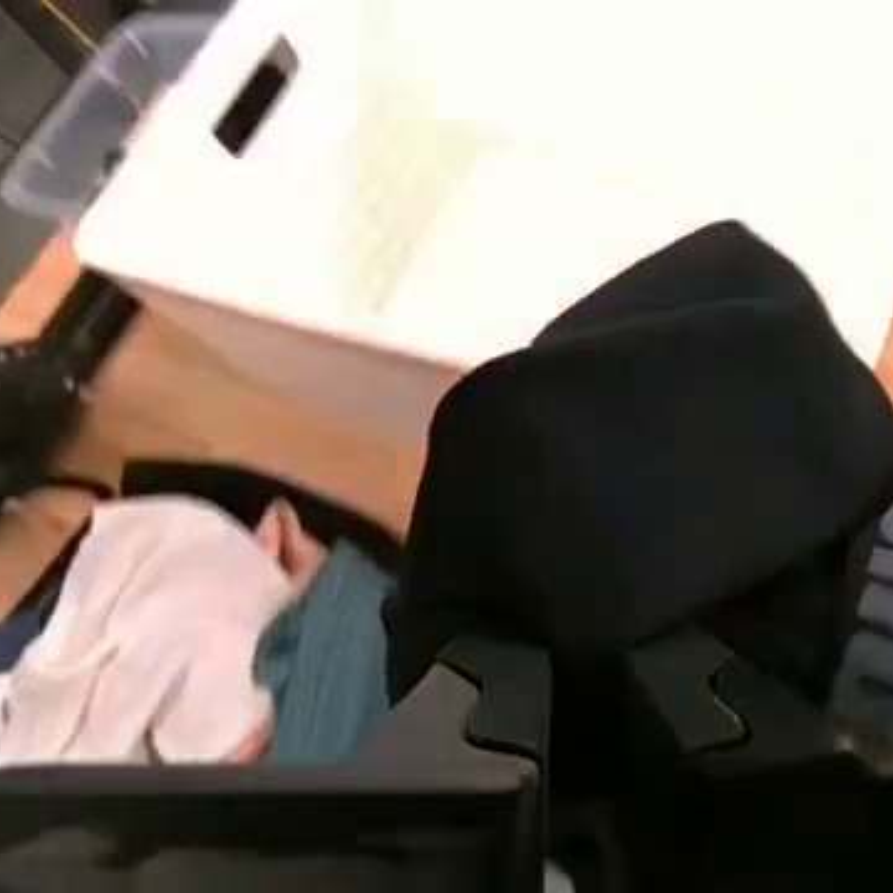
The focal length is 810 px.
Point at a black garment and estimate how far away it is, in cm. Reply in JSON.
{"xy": [666, 450], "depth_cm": 9.6}
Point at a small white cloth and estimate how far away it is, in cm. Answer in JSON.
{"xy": [132, 690], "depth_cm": 49.2}
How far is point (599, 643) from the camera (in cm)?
8.0
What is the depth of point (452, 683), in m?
0.07
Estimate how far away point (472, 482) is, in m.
0.10
